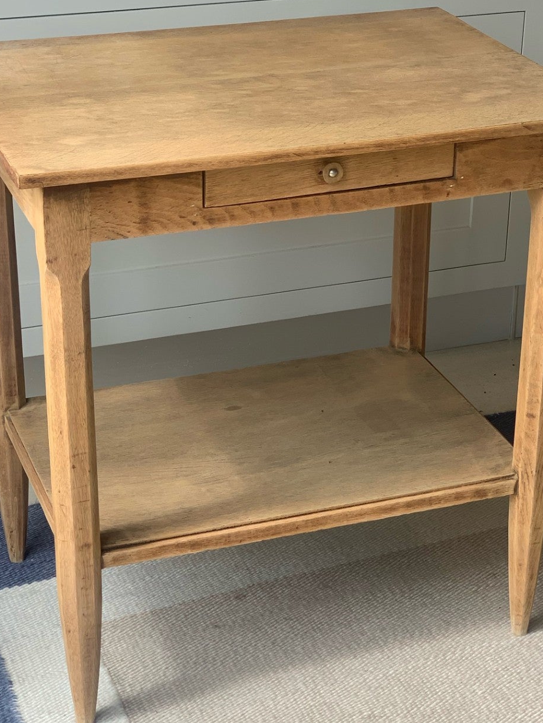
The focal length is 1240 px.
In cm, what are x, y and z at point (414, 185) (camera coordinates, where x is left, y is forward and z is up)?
(-17, 144, 21)

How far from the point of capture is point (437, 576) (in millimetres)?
1919

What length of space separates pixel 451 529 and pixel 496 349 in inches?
28.6

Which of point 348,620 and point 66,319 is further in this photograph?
point 348,620

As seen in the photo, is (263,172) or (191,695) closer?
(263,172)

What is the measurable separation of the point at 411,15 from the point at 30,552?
1.03 metres

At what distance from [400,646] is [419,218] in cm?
65

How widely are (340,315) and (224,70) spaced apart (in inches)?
40.6

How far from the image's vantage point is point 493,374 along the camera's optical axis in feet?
8.40

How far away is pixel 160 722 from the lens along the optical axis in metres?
1.63

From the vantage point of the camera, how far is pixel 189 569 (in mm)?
1955

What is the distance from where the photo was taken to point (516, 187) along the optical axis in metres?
1.48

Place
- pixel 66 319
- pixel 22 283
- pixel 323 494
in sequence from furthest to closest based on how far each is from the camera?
pixel 22 283 > pixel 323 494 > pixel 66 319

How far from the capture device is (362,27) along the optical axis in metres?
1.79

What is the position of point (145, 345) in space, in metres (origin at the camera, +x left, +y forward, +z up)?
(0.25, 2.45, 0.03)

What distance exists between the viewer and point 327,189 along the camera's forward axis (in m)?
1.41

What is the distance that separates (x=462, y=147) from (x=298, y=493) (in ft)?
1.63

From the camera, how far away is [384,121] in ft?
4.63

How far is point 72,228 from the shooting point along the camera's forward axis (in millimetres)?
1331

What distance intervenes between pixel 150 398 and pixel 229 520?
0.36 meters

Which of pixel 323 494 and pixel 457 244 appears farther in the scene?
pixel 457 244

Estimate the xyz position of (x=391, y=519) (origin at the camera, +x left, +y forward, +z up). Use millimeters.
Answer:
(-199, 2068, -263)

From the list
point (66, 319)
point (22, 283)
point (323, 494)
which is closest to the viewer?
point (66, 319)
